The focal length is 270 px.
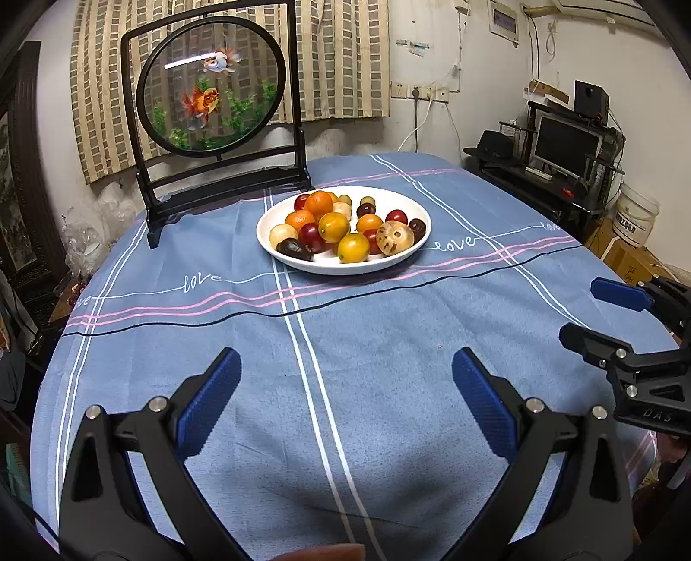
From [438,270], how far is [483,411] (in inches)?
10.26

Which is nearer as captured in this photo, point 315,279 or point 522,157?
point 315,279

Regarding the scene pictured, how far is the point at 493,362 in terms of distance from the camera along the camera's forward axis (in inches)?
8.43

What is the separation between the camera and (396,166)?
622 mm

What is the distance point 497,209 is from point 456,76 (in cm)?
111.5

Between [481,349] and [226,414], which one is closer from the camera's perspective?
[226,414]

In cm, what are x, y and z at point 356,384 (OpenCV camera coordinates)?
(0.9, 9.6, 21.5)

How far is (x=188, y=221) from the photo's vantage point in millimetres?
458

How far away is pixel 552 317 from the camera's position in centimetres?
24.7

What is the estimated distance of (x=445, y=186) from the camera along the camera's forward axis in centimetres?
53.0

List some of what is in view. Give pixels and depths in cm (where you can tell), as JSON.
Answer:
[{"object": "blue tablecloth", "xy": [367, 345], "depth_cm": 24.8}, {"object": "white plate", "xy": [389, 262], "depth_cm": 29.7}, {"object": "monitor", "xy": [565, 144]}, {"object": "black framed round goldfish screen", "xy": [211, 86], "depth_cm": 36.2}]

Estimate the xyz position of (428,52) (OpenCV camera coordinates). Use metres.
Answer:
(0.411, -1.100, 0.926)

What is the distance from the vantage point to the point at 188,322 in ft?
0.871

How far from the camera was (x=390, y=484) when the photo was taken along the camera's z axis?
14.3 cm

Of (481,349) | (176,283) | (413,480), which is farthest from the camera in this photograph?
(176,283)

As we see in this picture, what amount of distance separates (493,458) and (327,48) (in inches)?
49.50

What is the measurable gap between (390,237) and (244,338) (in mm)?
199

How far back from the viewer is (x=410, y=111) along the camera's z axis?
111.0cm
